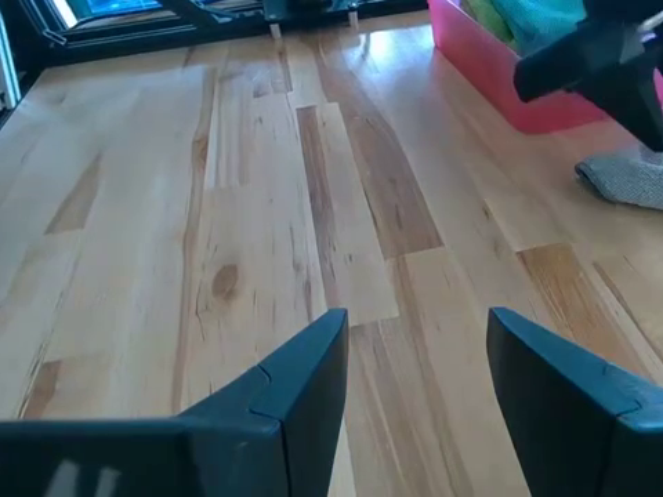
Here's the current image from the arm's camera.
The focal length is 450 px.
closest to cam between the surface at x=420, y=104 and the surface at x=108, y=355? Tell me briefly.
Looks like the surface at x=108, y=355.
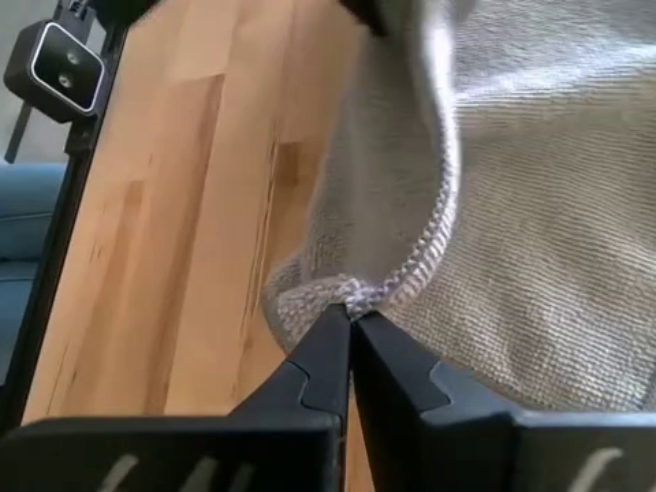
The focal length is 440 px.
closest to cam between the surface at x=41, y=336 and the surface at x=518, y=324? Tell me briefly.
Looks like the surface at x=518, y=324.
